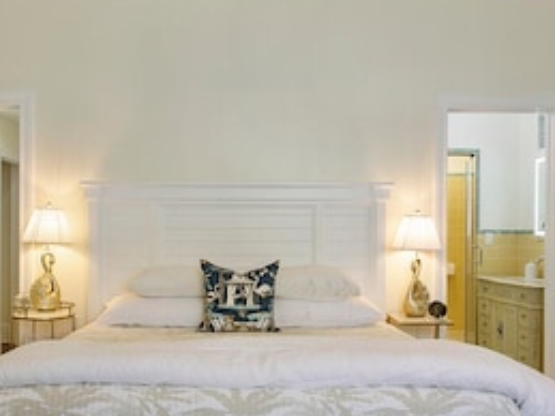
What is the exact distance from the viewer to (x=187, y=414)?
6.73 ft

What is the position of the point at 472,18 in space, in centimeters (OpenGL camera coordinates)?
(131, 128, -438)

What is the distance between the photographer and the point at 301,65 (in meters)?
4.29

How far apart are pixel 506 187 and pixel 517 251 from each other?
27.0 inches

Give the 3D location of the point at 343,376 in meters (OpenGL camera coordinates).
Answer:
(0.22, -0.58, -2.14)

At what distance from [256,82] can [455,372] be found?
2.64m

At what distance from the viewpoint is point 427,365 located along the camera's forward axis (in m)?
2.16

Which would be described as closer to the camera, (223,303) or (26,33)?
(223,303)

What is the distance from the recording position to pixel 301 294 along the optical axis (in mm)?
3686

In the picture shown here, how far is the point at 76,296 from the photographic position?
4107 mm

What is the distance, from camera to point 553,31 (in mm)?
4410

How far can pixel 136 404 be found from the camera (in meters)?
2.05

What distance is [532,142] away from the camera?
258 inches

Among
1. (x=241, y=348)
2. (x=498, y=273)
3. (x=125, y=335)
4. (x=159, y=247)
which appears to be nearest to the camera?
(x=241, y=348)

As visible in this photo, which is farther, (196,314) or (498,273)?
(498,273)

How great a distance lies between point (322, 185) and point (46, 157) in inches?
73.1

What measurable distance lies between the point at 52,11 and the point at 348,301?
2.70 metres

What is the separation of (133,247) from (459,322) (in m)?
4.12

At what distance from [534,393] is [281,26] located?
2.93 m

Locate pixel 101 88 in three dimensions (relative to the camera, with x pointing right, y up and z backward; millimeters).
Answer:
(-1183, 790, -4178)

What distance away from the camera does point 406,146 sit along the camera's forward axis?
433 cm

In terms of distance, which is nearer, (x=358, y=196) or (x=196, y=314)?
(x=196, y=314)

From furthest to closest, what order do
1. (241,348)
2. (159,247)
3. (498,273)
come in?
(498,273) → (159,247) → (241,348)
